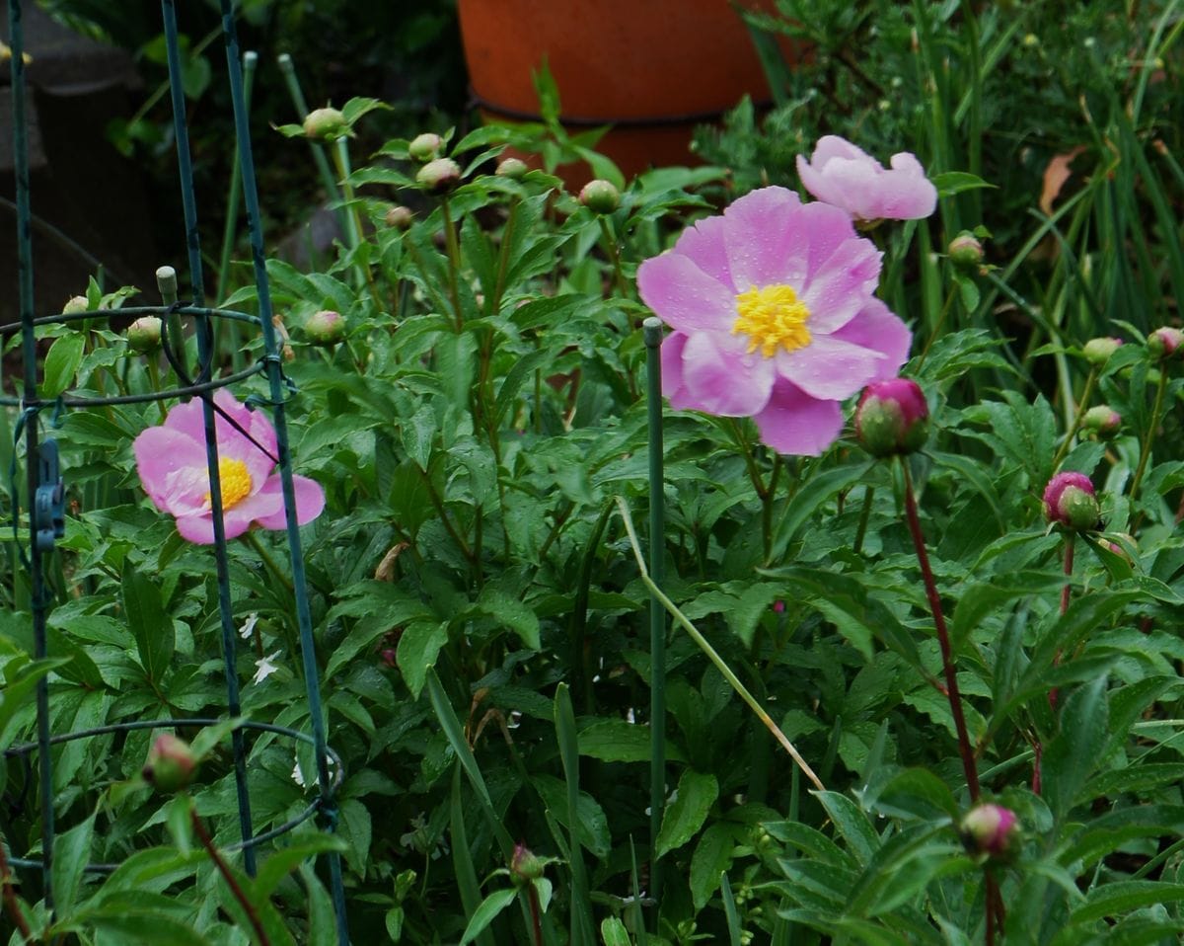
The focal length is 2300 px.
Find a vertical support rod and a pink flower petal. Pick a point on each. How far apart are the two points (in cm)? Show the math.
Vertical support rod: at (657, 606), depth: about 126.7 cm
Pink flower petal: at (829, 367), depth: about 120.8 cm
Offset across the image: about 15.6 cm
Depth offset = 126.7 - 120.8 = 5.9 cm
Straight-line distance = sqrt(offset across the image^2 + depth offset^2) = sqrt(15.6^2 + 5.9^2) = 16.7 cm
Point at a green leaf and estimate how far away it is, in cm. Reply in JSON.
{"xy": [1075, 746], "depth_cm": 110.4}
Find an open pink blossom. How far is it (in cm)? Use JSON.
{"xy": [772, 318], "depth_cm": 124.5}
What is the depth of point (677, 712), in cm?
135.4
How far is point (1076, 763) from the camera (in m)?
1.103
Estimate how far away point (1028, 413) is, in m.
1.496
